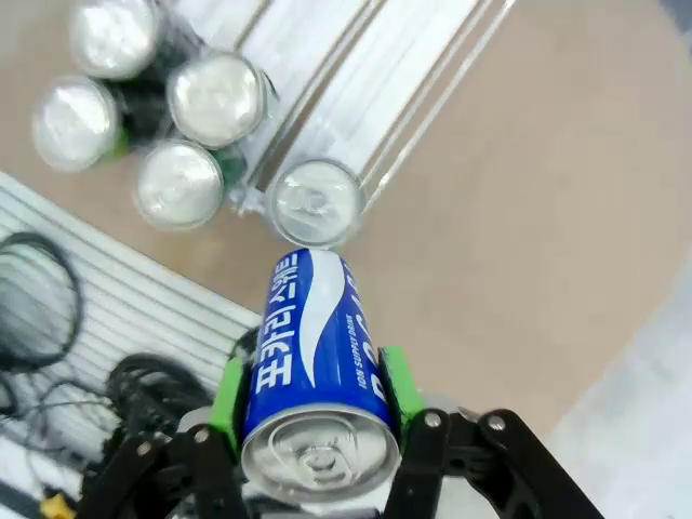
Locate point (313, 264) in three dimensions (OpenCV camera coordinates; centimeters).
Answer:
(-1.5, -0.2, 18.1)

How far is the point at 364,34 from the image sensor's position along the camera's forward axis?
29.4 centimetres

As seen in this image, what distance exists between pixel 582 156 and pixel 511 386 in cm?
30.9

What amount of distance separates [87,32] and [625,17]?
20.30 inches

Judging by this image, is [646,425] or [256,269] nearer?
[256,269]

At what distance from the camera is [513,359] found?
46.5 cm

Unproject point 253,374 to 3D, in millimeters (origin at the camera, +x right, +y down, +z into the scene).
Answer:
(-31, 36, 128)

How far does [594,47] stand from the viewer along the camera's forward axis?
1.040 feet

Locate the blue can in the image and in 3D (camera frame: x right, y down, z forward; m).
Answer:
(318, 367), at (-0.008, 0.030, 0.117)

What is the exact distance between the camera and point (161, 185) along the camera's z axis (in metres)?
0.197

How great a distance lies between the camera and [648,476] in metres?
0.842

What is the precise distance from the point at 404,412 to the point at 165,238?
31.9cm

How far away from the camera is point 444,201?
0.370m

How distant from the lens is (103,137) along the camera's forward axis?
177 millimetres

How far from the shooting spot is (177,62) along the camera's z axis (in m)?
0.205

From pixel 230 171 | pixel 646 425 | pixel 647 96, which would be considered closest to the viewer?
pixel 230 171

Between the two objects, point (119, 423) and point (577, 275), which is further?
point (119, 423)

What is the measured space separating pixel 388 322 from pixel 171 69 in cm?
31.8
